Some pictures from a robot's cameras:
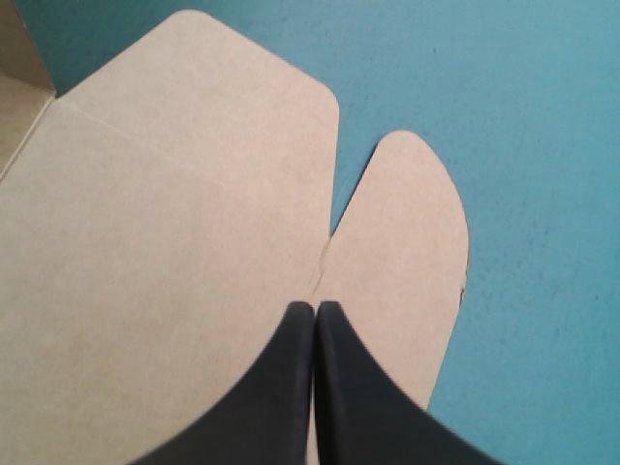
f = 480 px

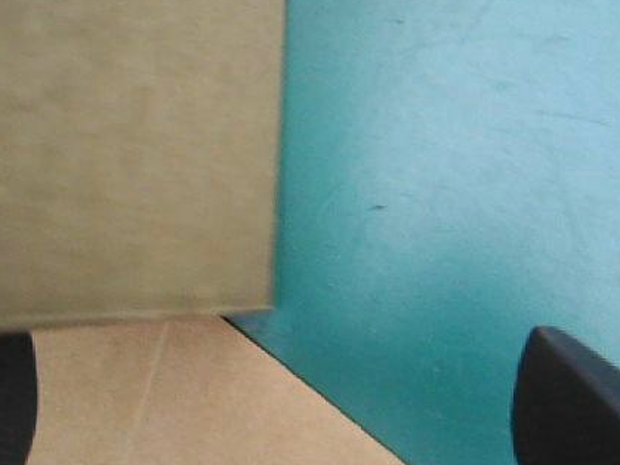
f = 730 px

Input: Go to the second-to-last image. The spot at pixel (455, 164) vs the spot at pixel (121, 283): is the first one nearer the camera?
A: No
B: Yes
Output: A: No
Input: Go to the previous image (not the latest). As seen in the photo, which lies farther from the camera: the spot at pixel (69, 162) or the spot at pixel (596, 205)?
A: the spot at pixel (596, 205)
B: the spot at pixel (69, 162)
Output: A: the spot at pixel (596, 205)
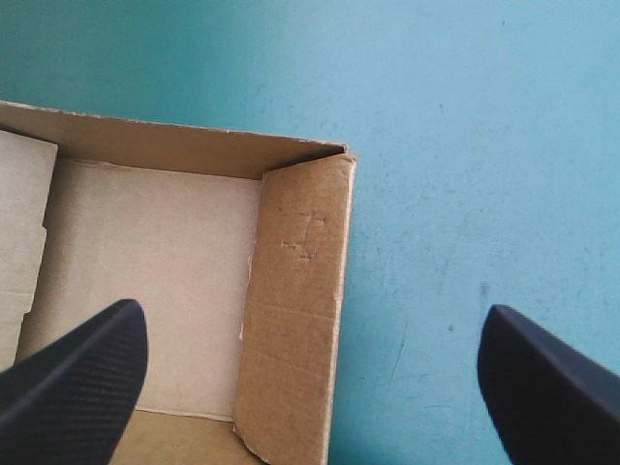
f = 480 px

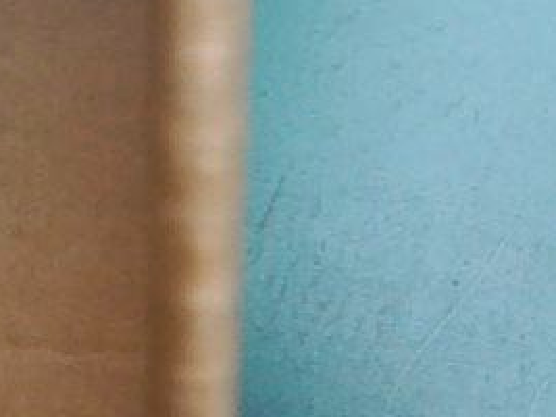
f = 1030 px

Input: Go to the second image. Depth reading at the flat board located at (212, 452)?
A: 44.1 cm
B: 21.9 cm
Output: B: 21.9 cm
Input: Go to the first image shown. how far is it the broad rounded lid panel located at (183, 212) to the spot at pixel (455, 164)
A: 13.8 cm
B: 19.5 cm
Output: B: 19.5 cm
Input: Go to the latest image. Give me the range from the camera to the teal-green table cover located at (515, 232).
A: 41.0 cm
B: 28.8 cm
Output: A: 41.0 cm
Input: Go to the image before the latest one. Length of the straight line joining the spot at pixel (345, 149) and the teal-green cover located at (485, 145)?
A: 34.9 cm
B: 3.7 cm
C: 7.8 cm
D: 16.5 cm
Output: D: 16.5 cm
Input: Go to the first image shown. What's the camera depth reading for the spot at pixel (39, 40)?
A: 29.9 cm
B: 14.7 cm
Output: A: 29.9 cm
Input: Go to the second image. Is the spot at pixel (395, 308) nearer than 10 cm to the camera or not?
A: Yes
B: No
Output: B: No
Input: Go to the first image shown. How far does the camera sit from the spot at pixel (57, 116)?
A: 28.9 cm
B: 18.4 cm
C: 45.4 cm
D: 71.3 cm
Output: A: 28.9 cm
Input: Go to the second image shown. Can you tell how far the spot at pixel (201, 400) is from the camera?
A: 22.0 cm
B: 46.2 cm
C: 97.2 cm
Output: A: 22.0 cm
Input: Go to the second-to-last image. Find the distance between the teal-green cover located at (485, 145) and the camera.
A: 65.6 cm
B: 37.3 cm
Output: B: 37.3 cm
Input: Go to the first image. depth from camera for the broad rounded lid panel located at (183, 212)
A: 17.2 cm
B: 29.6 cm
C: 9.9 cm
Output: B: 29.6 cm
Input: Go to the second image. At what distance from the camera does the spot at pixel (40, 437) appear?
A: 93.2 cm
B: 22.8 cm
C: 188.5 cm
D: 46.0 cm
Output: B: 22.8 cm
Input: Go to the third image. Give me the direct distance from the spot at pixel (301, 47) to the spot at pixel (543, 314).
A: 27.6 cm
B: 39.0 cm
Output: A: 27.6 cm
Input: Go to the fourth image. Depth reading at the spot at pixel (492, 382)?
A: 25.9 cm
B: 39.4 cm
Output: B: 39.4 cm
